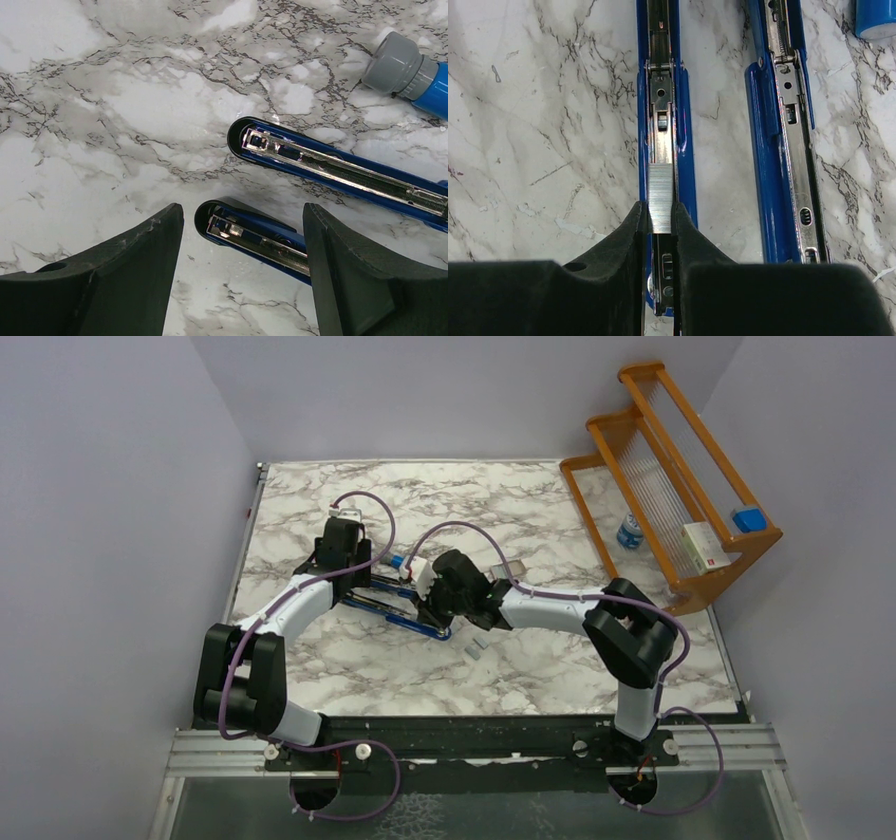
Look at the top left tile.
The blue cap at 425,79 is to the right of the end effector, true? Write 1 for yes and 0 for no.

1

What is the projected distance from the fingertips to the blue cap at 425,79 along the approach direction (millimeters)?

About 65 millimeters

